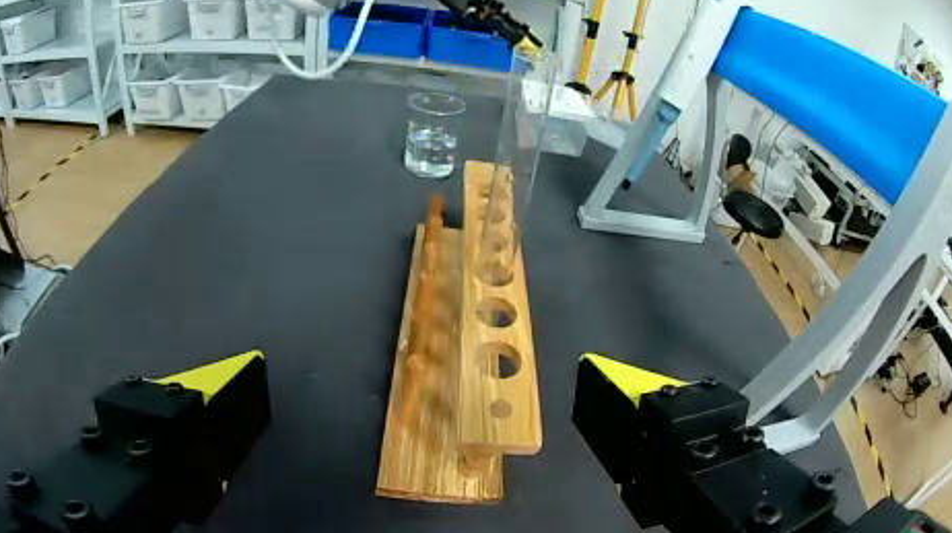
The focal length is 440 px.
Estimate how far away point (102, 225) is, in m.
1.45
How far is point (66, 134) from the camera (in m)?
2.05
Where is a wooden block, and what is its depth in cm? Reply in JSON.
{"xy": [495, 383], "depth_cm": 17.7}
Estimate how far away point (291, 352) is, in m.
0.28
